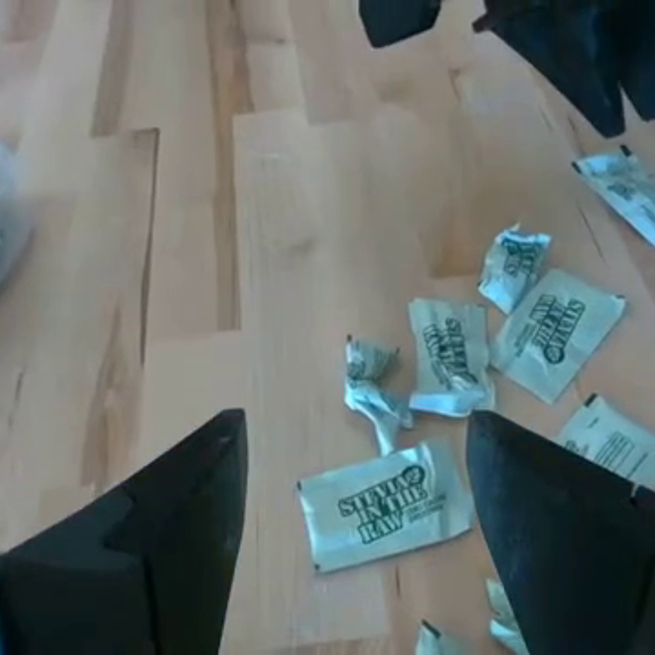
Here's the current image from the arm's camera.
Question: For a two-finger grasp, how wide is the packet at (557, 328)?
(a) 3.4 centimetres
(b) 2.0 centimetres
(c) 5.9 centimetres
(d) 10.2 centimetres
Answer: (a) 3.4 centimetres

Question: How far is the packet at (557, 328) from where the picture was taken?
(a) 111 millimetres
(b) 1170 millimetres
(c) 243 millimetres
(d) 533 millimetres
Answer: (c) 243 millimetres

